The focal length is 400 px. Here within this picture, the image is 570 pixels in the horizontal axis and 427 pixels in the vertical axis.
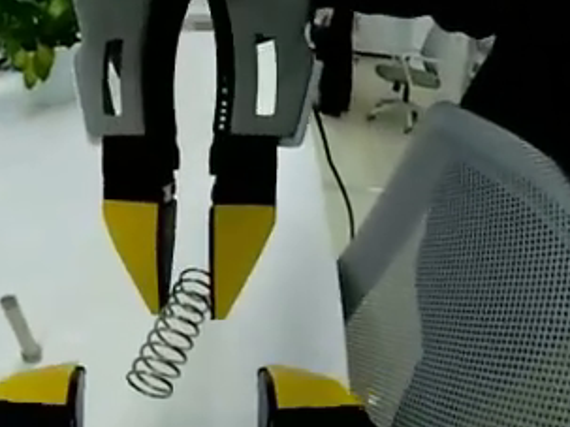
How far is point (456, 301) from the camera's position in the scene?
0.784 feet

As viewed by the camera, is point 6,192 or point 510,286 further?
point 6,192

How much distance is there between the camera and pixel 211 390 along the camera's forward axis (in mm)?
236

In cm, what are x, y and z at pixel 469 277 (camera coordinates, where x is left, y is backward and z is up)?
(-12.2, -23.8, -4.2)

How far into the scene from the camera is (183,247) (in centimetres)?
35.6

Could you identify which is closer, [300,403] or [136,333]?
[300,403]

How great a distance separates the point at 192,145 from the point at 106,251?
0.833 feet

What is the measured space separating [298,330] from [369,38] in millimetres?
4680

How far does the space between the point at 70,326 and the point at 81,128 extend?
0.45m

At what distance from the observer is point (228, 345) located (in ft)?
0.88

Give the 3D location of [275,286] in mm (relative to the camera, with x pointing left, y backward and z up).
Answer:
(6, -324, -60)

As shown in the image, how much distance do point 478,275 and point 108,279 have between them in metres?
0.28

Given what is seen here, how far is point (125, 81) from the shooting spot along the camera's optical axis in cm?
11.8

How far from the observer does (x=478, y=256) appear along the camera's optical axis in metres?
0.24

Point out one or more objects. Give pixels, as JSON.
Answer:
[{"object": "spring", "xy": [175, 330]}]

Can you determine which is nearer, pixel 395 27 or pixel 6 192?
pixel 6 192

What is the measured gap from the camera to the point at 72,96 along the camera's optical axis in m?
0.73

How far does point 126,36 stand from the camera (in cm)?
11.4
